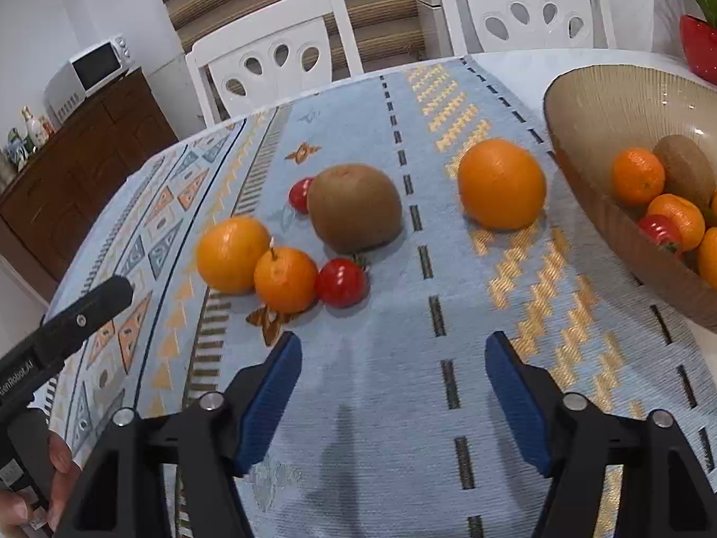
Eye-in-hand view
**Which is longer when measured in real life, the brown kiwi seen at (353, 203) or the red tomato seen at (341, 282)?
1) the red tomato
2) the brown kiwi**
2

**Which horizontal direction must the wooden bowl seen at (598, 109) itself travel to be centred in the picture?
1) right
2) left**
2

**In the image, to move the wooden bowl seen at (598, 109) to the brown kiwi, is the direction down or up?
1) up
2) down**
2

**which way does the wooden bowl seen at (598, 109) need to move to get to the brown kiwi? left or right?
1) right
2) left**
2

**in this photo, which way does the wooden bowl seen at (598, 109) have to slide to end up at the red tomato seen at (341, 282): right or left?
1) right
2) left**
2

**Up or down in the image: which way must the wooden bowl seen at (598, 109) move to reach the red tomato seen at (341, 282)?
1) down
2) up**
1

